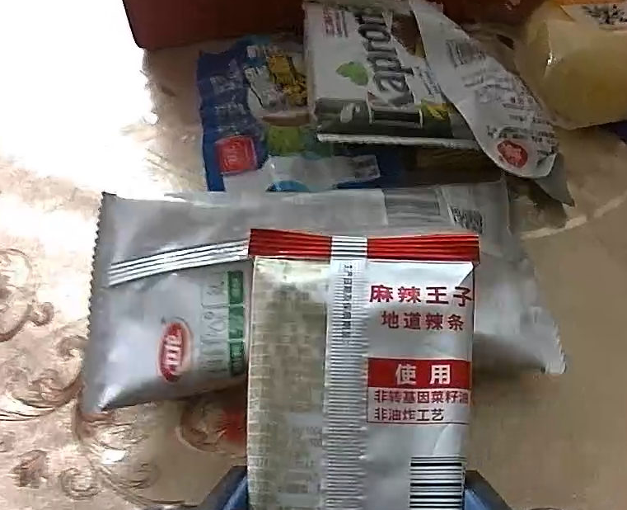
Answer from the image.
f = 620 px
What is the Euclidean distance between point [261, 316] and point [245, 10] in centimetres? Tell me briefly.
The 3D distance between point [261, 316] and point [245, 10] comes to 16.7 cm.
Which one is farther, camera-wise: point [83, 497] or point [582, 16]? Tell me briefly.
In this photo, of point [83, 497] and point [582, 16], the more distant one is point [582, 16].
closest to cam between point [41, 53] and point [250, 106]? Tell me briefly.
Point [41, 53] and point [250, 106] differ in depth, and the closer of them is point [250, 106].
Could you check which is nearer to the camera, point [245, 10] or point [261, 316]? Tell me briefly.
Between point [245, 10] and point [261, 316], the one that comes first in depth is point [261, 316].
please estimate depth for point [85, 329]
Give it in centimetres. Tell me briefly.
From where the picture was taken, point [85, 329] is about 18.8 cm away.
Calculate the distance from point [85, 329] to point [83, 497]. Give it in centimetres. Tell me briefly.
In the real scene, point [85, 329] and point [83, 497] are separated by 5.4 cm, point to point.
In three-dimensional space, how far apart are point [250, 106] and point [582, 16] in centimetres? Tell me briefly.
Point [250, 106] and point [582, 16] are 13.7 cm apart.
